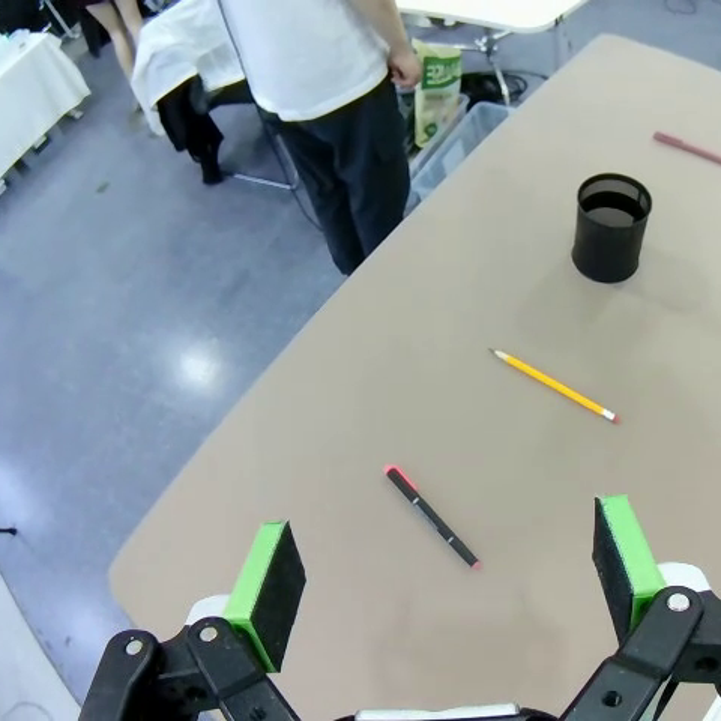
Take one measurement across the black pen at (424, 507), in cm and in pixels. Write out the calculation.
True size ~ 13.2 cm
Edges: (387, 466), (476, 564)
Size in the image = sqrt((476 - 387)**2 + (564 - 466)**2) = 132 px
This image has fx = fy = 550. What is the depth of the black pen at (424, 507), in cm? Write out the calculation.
Depth = focal length * true size / size in the image = 550 * 13.2 / 132 = 55.0 cm
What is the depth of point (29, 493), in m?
1.694
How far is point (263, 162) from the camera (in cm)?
227.7
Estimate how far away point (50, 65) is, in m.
2.570
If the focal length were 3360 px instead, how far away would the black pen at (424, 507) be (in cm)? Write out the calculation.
Depth = focal length * true size / size in the image = 3360 * 13.2 / 132 = 336.0 cm
